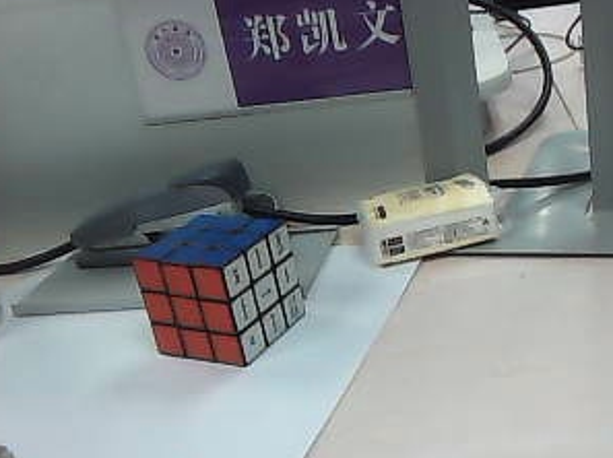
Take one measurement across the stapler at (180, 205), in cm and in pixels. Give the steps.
Real size ≈ 12.4 cm
Endpoints: (77, 256), (246, 174)
Apparent size = √((246 - 77)² + (256 - 174)²) = 188 px
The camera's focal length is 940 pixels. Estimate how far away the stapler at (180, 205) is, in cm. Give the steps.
Distance = focal length · real size / apparent size = 940 · 12.4 / 188 = 62.0 cm
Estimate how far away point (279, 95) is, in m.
0.599
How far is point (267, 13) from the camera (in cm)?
57.4
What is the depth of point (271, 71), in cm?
59.1
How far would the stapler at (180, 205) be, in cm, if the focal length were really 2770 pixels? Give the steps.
Distance = focal length · real size / apparent size = 2770 · 12.4 / 188 = 182.7 cm
